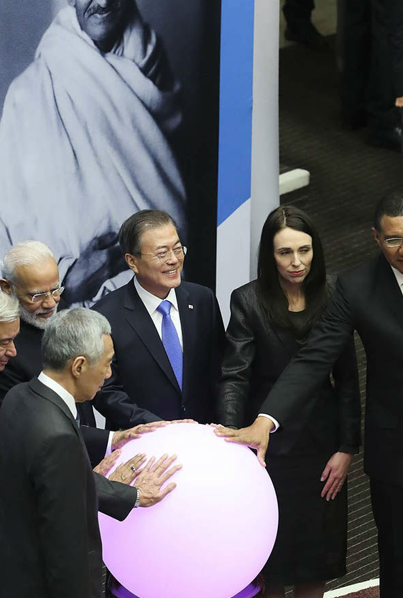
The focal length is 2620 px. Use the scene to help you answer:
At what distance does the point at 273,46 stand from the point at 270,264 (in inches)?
103

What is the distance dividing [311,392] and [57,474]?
6.31ft

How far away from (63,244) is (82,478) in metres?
3.68

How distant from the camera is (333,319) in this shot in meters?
8.36

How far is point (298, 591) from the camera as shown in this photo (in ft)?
29.0

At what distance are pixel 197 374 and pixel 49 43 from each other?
5.83 feet

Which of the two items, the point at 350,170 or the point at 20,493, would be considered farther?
the point at 350,170

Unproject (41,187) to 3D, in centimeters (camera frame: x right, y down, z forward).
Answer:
(-61, -43, 1009)

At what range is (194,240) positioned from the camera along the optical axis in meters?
11.0

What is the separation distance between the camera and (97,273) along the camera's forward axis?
420 inches

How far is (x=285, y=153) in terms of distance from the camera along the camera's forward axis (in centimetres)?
1736

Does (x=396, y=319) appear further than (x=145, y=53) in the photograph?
No

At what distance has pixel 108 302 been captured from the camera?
8669 mm

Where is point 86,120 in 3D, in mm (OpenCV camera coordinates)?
(-449, -698, 10251)

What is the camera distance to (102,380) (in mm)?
6920

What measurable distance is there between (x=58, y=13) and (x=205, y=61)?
0.95 metres

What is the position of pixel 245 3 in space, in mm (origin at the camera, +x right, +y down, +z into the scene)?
(178, -1192, 10561)

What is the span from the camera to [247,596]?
761cm

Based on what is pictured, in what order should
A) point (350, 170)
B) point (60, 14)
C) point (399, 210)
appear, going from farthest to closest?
point (350, 170)
point (60, 14)
point (399, 210)

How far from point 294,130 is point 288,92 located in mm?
996

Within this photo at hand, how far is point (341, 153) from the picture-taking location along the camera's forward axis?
57.8 ft

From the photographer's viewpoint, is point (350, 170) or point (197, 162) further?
point (350, 170)

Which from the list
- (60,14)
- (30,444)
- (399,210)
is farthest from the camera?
(60,14)
